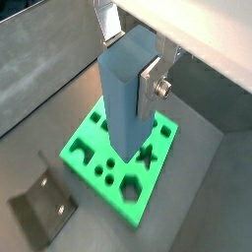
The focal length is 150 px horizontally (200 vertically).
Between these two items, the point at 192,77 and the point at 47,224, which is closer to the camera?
the point at 47,224

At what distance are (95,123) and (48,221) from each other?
0.23m

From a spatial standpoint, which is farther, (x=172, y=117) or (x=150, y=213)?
(x=172, y=117)

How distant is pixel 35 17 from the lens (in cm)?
50.1

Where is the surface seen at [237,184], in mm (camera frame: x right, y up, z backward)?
(260, -100, -345)

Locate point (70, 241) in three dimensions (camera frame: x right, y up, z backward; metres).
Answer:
(-0.122, -0.201, -0.352)

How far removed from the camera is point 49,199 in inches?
15.09

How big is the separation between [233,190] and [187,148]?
14.1cm

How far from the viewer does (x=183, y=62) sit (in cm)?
48.7

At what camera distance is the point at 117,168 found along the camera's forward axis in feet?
1.23

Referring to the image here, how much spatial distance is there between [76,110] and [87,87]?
3.22 inches

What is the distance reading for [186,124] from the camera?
1.616ft

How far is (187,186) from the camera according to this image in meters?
0.41

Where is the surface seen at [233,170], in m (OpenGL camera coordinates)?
(0.273, -0.083, -0.375)

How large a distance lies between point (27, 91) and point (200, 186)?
22.19 inches

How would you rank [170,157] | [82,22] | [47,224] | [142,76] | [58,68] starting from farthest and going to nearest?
1. [82,22]
2. [58,68]
3. [170,157]
4. [47,224]
5. [142,76]

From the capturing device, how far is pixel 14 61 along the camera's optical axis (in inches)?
18.67

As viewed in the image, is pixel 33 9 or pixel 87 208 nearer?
pixel 87 208

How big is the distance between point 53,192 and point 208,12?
0.42m

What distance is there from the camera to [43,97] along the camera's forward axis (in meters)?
0.52

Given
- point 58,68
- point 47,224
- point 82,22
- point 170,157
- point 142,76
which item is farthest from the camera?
point 82,22

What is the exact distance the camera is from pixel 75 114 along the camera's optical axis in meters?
0.50

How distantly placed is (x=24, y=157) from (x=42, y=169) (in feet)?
0.21
